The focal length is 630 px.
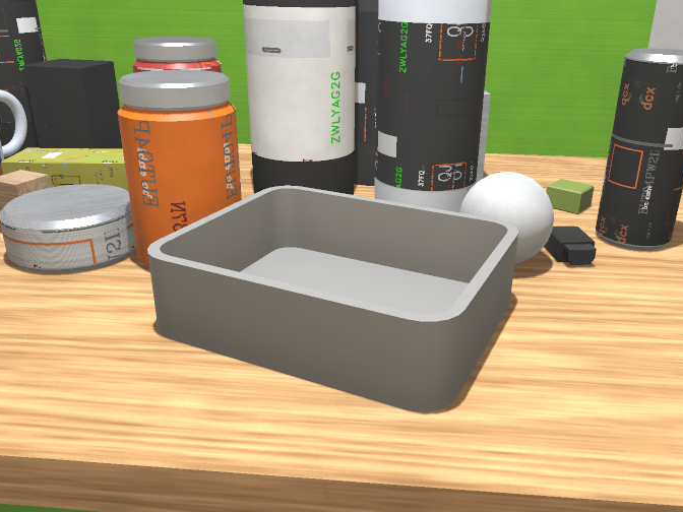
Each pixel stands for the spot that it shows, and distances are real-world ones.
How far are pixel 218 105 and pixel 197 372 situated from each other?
0.164 m

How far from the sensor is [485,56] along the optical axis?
1.384 ft

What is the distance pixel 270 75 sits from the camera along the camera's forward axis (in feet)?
1.594

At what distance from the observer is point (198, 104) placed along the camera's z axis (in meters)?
0.369

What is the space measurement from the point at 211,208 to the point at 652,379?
263 millimetres

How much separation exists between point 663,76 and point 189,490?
0.365 meters

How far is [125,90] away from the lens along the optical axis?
0.369 meters

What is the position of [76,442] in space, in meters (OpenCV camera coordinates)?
(-0.108, 0.076, 0.262)

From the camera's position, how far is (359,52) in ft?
1.766

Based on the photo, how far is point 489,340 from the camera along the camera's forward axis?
1.088ft

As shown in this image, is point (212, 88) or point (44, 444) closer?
point (44, 444)

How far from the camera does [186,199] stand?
0.384 meters

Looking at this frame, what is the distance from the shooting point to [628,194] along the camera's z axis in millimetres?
431

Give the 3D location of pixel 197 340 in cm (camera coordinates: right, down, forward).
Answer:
(-7.3, 4.3, 32.6)

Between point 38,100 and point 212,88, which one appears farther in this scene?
point 38,100

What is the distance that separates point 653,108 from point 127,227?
35.4cm

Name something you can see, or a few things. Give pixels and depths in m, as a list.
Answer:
- can (68,228): 0.397 m
- tray (348,264): 0.415 m
- box (74,104): 0.616 m
- jar (177,149): 0.371 m

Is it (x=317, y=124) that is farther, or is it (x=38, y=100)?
(x=38, y=100)
